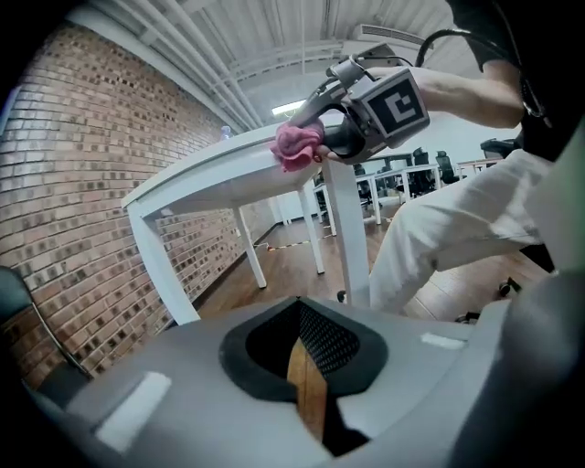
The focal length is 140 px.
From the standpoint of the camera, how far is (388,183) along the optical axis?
10.743 feet

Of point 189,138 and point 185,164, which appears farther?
point 189,138

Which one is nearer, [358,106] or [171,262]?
[358,106]

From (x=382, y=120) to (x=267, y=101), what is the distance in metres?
3.506

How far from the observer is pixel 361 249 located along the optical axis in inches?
11.10

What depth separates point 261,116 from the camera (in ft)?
9.132

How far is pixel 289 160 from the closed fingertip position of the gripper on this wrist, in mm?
170

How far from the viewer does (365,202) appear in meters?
3.015

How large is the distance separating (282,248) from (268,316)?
194.0 centimetres

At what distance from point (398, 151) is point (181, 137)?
4541 millimetres

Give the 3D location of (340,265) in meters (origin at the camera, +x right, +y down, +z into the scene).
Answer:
(0.387, 0.318, 1.144)

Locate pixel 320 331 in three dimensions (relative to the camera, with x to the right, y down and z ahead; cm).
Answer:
(1.6, 6.7, 7.7)

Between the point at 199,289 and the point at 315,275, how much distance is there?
1.015 meters

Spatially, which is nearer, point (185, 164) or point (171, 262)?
point (185, 164)

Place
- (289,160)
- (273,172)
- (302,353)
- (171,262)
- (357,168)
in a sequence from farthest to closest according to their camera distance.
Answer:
(357,168) > (171,262) > (302,353) > (273,172) > (289,160)

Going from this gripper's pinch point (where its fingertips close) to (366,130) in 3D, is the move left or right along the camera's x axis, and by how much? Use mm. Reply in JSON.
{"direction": "right", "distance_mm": 68}

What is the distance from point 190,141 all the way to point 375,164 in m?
4.057

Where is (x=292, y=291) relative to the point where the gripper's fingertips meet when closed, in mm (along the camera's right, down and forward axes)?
(-34, 409, 862)

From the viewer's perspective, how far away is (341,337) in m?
0.062

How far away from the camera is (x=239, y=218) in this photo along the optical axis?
0.985 meters

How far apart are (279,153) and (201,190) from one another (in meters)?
0.178

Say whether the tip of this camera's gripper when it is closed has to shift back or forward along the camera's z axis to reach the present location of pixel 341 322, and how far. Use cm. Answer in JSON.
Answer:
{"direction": "back", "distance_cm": 4.3}

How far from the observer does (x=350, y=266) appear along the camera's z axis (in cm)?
28.8

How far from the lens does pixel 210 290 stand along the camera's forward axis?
1.126 meters

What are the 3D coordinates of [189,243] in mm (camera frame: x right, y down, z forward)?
(-927, 131, 1039)

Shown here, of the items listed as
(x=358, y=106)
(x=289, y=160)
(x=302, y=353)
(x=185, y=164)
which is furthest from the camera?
(x=302, y=353)

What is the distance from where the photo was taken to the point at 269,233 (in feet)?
10.541
